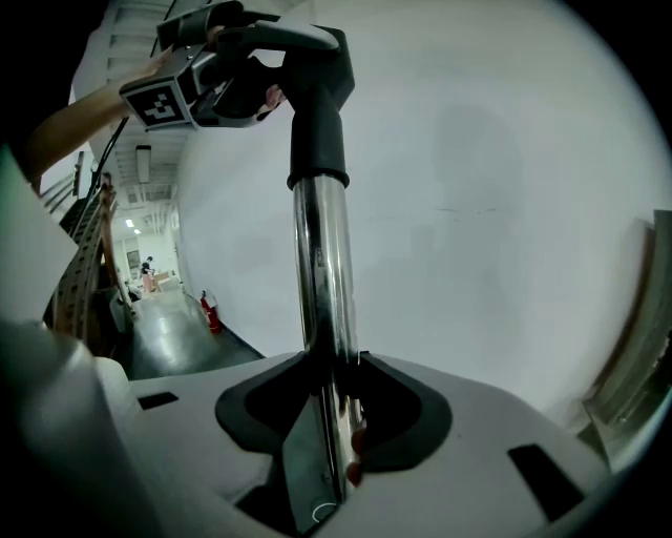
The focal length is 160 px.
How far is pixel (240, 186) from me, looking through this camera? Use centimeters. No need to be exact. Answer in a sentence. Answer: It's roughly 71 cm from the lens.
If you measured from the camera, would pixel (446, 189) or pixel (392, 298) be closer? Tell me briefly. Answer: Pixel (446, 189), I think.
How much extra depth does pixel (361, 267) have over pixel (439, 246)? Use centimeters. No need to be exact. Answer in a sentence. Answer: Pixel (361, 267) sits 13 cm further back.
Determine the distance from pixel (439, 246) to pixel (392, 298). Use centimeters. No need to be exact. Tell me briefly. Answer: About 19 cm, straight-line.
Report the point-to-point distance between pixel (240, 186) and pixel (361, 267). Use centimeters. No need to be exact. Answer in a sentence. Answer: I get 76 cm.
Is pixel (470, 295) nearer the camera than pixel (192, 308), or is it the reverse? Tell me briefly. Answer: Pixel (470, 295), by the look of it.
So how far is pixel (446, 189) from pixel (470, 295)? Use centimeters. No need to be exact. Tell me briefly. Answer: Roughly 26 cm.
